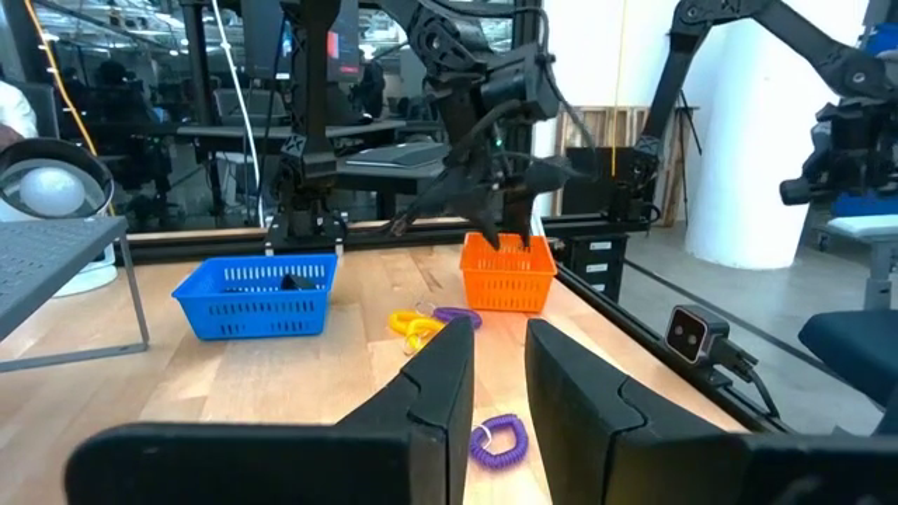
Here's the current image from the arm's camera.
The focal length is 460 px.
(1) Compared to the orange tray seen at (x=510, y=274), does the blue tray seen at (x=263, y=310) lie to the left or the right in this wrist-camera image?
A: left
B: right
Solution: A: left
(2) Is the blue tray seen at (x=263, y=310) narrow enough for a 40 cm grip?
A: No
B: Yes
Solution: B: Yes
